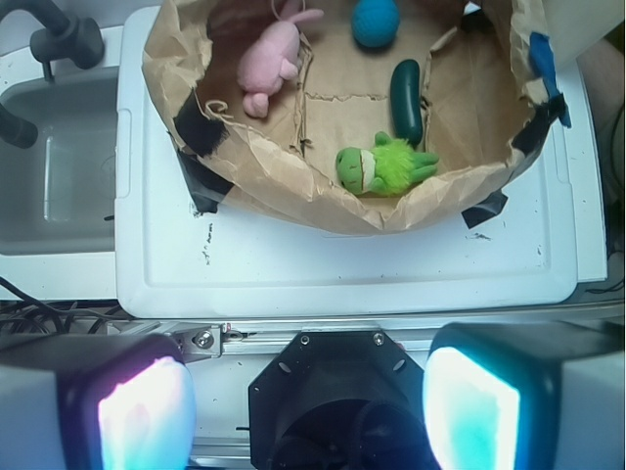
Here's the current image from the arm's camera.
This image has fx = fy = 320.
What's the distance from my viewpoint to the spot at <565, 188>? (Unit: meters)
0.274m from the camera.

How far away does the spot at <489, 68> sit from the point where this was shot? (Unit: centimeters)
26.8cm from the camera.

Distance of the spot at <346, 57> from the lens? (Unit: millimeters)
It's about 284mm away.

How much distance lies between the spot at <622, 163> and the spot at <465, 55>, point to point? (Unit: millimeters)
About 188mm.

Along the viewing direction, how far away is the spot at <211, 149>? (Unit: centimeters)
Maybe 16.8cm.

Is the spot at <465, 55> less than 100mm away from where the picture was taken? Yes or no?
no

